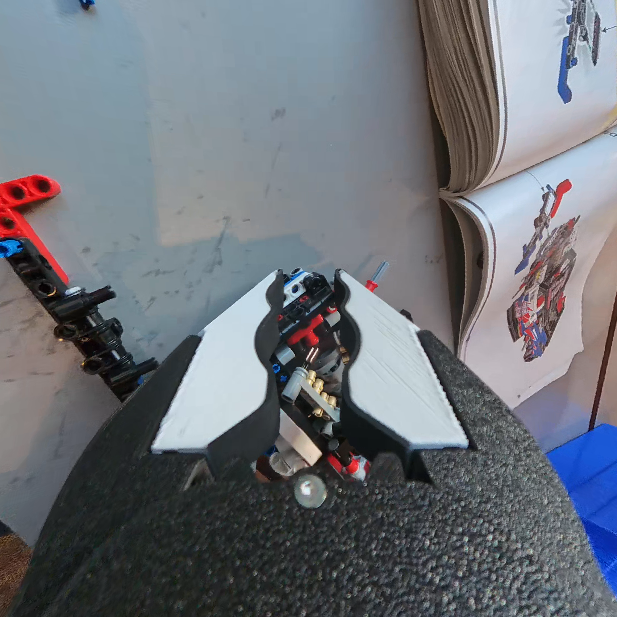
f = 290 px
How far back from the lens is the spot at x=416, y=392? Answer in a sentence.
That's 7.5cm.
What distance is the spot at x=17, y=208 from the camera at? Answer in a sentence.
I'd say 10.9cm.
Given 50cm, is the spot at x=596, y=278 nearer the camera than that? Reply YES or NO.
YES
What is the distance between the camera and the spot at x=337, y=404? Tell me briefly.
Roughly 15.5cm.
Could you estimate how far the spot at x=198, y=69 is from the camera? Answer in a sentence.
It's 12.0cm away.
please estimate depth for the spot at x=596, y=321
Tell me briefly.
Maybe 36.3cm.
What depth does the camera see the spot at x=199, y=442 at? Answer in a sentence.
The spot at x=199, y=442 sits about 6.4cm away.
How far is the spot at x=596, y=321 away from the spot at x=416, y=392? Tell me briefly.
Somewhere around 44.1cm.
